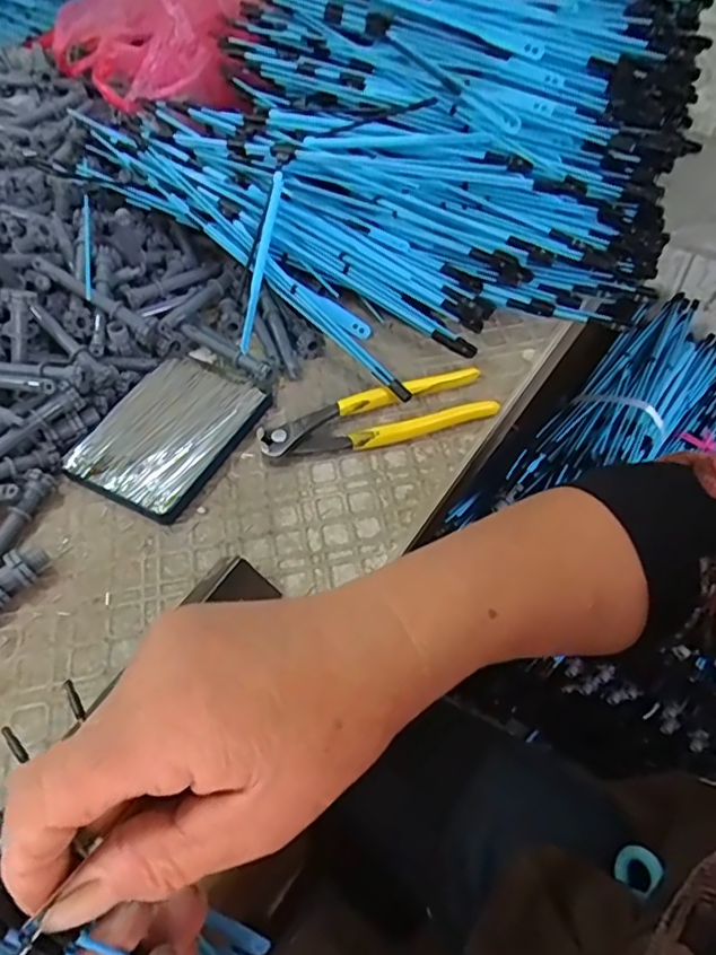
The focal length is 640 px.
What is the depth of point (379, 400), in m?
0.440
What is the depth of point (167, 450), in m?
0.446
